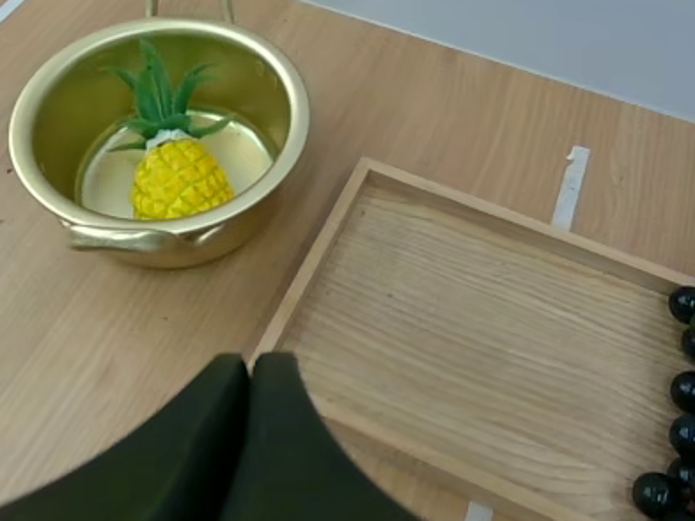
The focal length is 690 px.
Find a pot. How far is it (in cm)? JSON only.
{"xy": [68, 114], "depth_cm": 42.0}
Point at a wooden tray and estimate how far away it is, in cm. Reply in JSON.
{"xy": [470, 339], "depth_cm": 38.0}
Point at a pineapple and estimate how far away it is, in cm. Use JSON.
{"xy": [178, 179], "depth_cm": 37.9}
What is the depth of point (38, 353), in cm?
37.6
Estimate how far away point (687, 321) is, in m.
0.369
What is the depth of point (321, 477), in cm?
7.3
